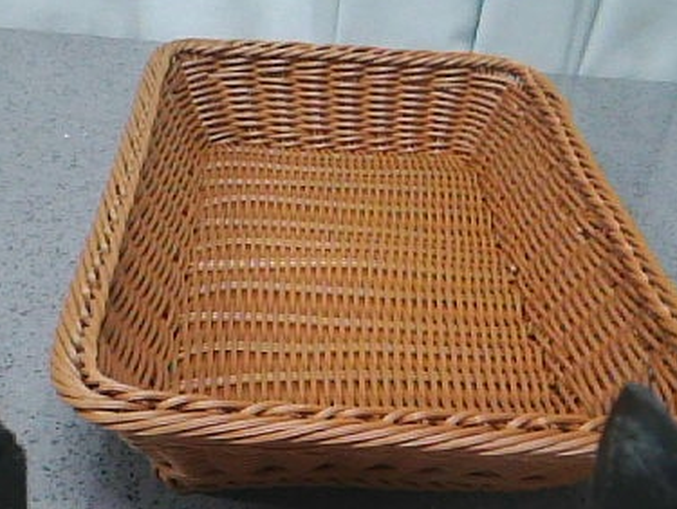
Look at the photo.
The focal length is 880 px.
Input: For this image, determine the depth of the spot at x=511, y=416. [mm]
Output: 295 mm
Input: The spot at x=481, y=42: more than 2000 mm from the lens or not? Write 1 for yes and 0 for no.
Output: 0
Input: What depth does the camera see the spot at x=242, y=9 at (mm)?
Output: 722 mm
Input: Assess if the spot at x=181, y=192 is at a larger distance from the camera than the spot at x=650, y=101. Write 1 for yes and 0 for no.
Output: 0
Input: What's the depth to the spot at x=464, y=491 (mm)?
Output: 351 mm
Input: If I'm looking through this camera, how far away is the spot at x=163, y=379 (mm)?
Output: 364 mm
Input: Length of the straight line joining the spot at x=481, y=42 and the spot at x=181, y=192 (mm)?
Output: 358 mm
